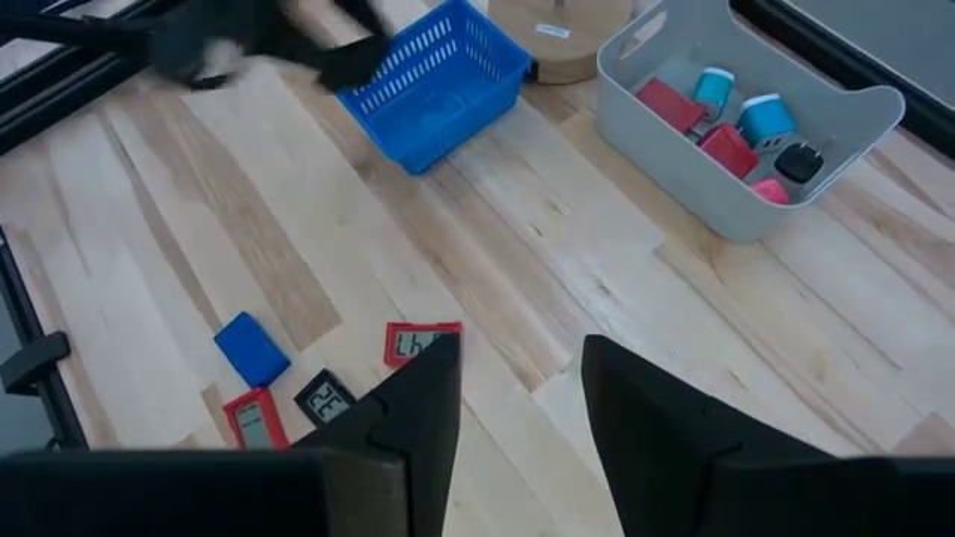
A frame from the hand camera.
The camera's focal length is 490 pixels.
To fit around the blue block @ (257, 358), the fingers should spread 3.6 centimetres.
